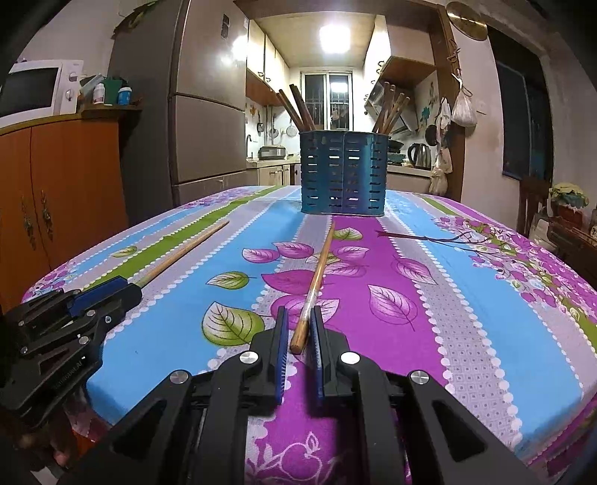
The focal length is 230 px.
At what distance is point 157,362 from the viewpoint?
0.313ft

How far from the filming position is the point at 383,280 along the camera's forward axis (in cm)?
17.4

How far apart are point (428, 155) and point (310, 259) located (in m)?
1.686

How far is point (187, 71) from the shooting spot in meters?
0.582

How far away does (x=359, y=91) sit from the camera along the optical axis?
2681mm

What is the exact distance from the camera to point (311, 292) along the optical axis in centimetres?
15.6

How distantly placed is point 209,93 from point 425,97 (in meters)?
1.731

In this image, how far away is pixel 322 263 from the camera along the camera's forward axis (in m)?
0.196

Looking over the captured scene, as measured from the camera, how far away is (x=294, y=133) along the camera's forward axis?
3.057 m

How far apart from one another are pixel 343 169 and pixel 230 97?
3.029 ft

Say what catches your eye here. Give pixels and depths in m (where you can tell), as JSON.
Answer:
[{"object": "teal slotted utensil holder", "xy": [343, 175], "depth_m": 0.343}, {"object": "orange cabinet", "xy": [63, 194]}, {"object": "tall refrigerator", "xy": [209, 123], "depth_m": 0.801}, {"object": "microwave", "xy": [37, 90]}]

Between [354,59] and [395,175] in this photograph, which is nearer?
[395,175]

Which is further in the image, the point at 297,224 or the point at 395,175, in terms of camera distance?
the point at 395,175

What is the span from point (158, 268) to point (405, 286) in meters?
0.224

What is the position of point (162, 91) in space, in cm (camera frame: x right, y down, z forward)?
(-50.0, -60.4, 58.4)

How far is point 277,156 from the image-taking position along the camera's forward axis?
2.872 m

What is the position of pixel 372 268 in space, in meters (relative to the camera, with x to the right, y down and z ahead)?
(0.066, 0.012, 0.195)
